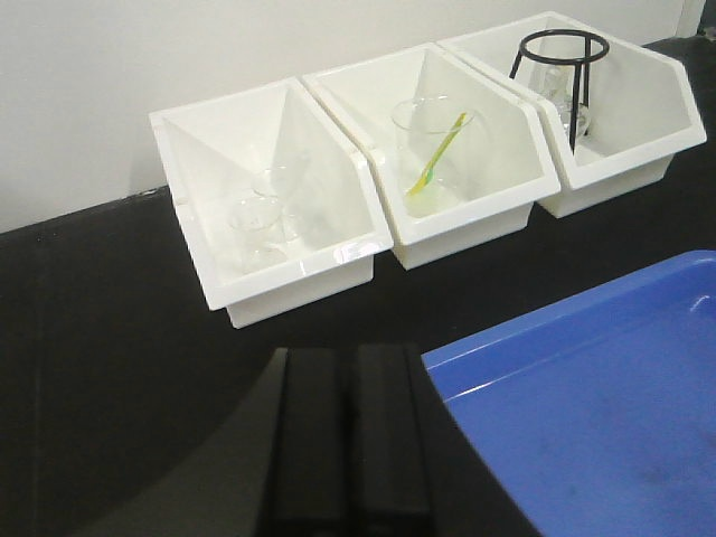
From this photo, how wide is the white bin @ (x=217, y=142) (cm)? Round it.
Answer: approximately 15cm
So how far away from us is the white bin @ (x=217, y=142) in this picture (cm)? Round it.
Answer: approximately 59cm
